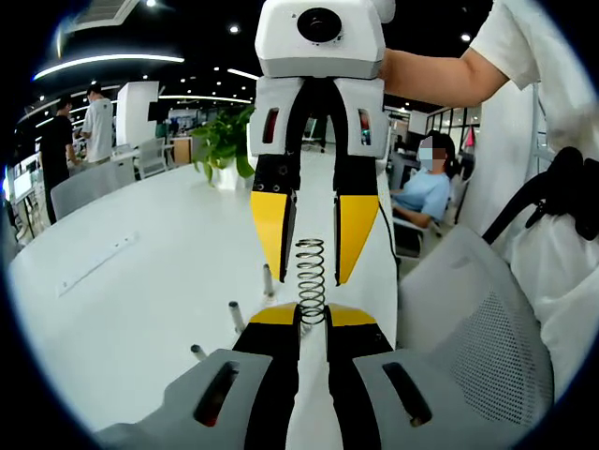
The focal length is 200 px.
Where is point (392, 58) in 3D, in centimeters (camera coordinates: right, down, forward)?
(8.7, -16.7, 14.0)

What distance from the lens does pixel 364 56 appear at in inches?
3.18

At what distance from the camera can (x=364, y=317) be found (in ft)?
0.28

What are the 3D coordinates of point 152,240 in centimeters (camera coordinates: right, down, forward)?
(-36.8, 4.8, 35.9)

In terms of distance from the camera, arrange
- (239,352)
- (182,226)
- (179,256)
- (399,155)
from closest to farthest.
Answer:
(239,352) → (179,256) → (182,226) → (399,155)

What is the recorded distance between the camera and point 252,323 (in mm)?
78

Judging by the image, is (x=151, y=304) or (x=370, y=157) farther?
(x=151, y=304)

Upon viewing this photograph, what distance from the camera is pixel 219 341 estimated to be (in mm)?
199

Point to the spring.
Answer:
(311, 279)

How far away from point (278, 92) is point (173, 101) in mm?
6675

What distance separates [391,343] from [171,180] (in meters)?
1.01

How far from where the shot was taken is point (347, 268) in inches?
3.78

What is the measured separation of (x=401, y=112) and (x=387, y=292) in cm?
604.4

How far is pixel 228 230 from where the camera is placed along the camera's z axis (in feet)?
1.45

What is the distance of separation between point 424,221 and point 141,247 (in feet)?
3.75

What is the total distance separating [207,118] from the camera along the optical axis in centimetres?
495.9

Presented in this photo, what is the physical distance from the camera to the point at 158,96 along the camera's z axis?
3573 millimetres

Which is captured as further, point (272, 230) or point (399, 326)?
point (399, 326)
